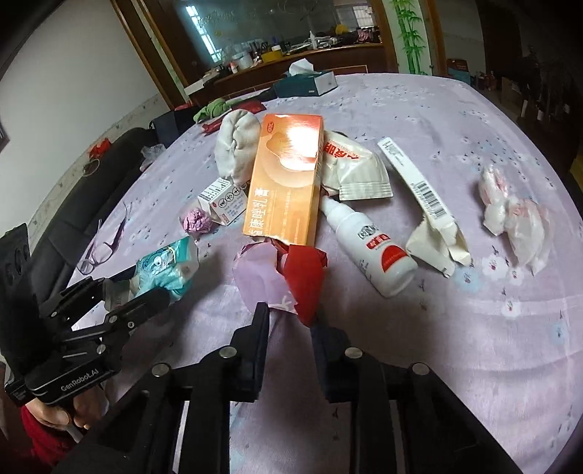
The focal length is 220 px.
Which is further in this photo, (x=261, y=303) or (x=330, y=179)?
(x=330, y=179)

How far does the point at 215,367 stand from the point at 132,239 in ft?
1.120

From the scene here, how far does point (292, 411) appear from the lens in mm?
109

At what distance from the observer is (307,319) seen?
0.104 metres

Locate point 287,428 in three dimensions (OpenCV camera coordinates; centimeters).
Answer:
(0.0, 10.5, 10.2)

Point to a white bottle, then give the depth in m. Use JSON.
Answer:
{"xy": [368, 240], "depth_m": 0.135}

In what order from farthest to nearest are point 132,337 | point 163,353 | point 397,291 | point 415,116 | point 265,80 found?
point 265,80 > point 415,116 > point 132,337 > point 163,353 > point 397,291

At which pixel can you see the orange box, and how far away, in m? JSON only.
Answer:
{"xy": [288, 178], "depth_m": 0.151}

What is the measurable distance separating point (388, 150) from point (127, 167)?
1458 millimetres

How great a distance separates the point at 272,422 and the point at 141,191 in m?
0.520

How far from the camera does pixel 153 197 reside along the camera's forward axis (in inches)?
14.68

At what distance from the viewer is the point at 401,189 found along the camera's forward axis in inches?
7.39

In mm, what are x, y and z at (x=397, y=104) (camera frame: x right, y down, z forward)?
(204, -270, 311)

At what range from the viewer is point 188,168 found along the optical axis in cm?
38.8

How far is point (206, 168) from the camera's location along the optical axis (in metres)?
0.354

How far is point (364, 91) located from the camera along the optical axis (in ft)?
1.284

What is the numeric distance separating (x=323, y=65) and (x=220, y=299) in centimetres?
111.6

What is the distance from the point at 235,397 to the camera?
0.216 feet

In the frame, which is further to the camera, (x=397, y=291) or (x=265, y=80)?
(x=265, y=80)
